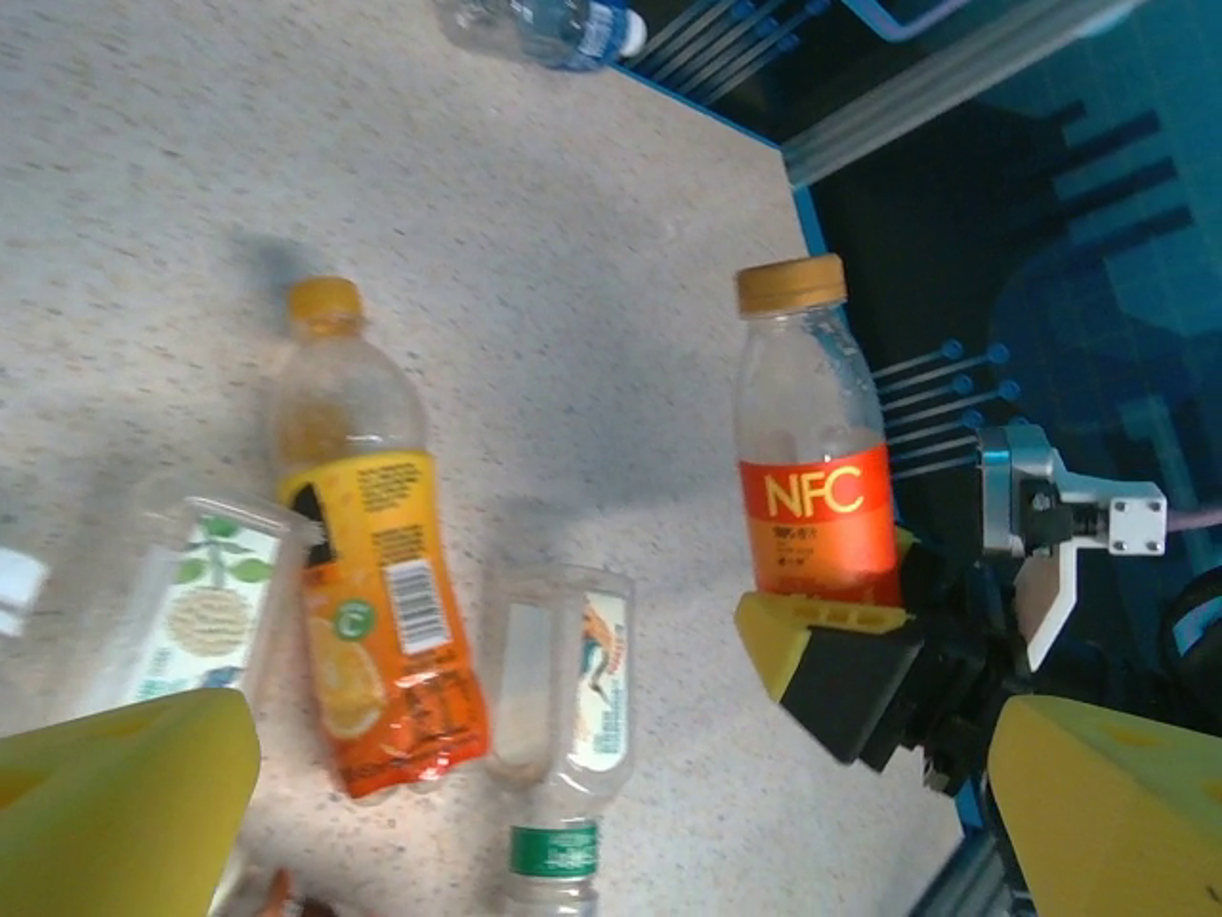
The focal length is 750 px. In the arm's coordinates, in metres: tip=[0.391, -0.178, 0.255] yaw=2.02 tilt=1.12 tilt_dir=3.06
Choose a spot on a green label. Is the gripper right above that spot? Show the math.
Green label: at (545, 854)
Where the gripper would land: (101, 757)
Error right in the image ≈ 0.165 m
Error up in the image ≈ -0.034 m
Image right, in the arm's axes = (cos(yaw), sin(yaw)) = (cos(2.02), sin(2.02)) = (-0.434, 0.901)
Image up, in the arm's axes = (-sin(yaw), cos(yaw)) = (-0.901, -0.434)
Move = error right · image right + error up · image up = 0.165 · (-0.434, 0.901) + (-0.034) · (-0.901, -0.434) = (-0.041, 0.163) m
Target = tip + move = (0.391, -0.178) + (-0.041, 0.163) = (0.350, -0.015) m
Length of the move = √((-0.041)² + 0.163²) = 0.168 m
Lined up (within 0.02 m)? 0.168 ≥ 0.02, so no
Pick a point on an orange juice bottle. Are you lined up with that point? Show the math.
Orange juice bottle: at (396, 688)
Where the gripper would land: (101, 757)
Error right in the image ≈ 0.073 m
Error up in the image ≈ 0.026 m
Image right, in the arm's axes = (cos(yaw), sin(yaw)) = (cos(2.02), sin(2.02)) = (-0.434, 0.901)
Image up, in the arm's axes = (-sin(yaw), cos(yaw)) = (-0.901, -0.434)
Move = error right · image right + error up · image up = 0.073 · (-0.434, 0.901) + 0.026 · (-0.901, -0.434) = (-0.055, 0.054) m
Target = tip + move = (0.391, -0.178) + (-0.055, 0.054) = (0.336, -0.124) m
Length of the move = √((-0.055)² + 0.054²) = 0.077 m
Lined up (within 0.02 m)? 0.077 ≥ 0.02, so no
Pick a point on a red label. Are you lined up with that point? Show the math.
Red label: at (821, 524)
Where the gripper would land: (101, 757)
Error right in the image ≈ 0.171 m
Error up in the image ≈ 0.084 m
Image right, in the arm's axes = (cos(yaw), sin(yaw)) = (cos(2.02), sin(2.02)) = (-0.434, 0.901)
Image up, in the arm's axes = (-sin(yaw), cos(yaw)) = (-0.901, -0.434)
Move = error right · image right + error up · image up = 0.171 · (-0.434, 0.901) + 0.084 · (-0.901, -0.434) = (-0.150, 0.118) m
Target = tip + move = (0.391, -0.178) + (-0.150, 0.118) = (0.241, -0.060) m
Length of the move = √((-0.150)² + 0.118²) = 0.191 m
Lined up (within 0.02 m)? 0.191 ≥ 0.02, so no
